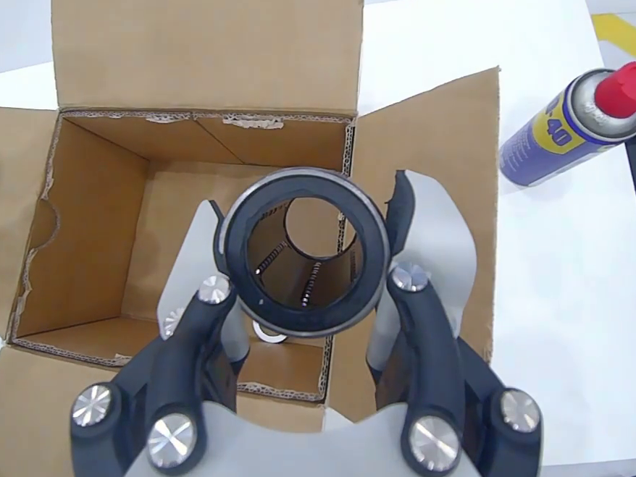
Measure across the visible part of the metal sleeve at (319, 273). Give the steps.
True span ≈ 4.7 cm
Opposite edges: (262, 179), (352, 326)
Span in the image = √((352 − 262)² + (326 − 179)²) = 172 px
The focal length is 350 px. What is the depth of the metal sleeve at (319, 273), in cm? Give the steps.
Depth = focal length × true span / span in the image = 350 × 4.7 / 172 = 9.6 cm
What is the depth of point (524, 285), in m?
0.388
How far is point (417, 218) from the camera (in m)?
0.084
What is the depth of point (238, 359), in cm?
9.1
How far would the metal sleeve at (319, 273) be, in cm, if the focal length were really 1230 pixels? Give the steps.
Depth = focal length × true span / span in the image = 1230 × 4.7 / 172 = 33.6 cm
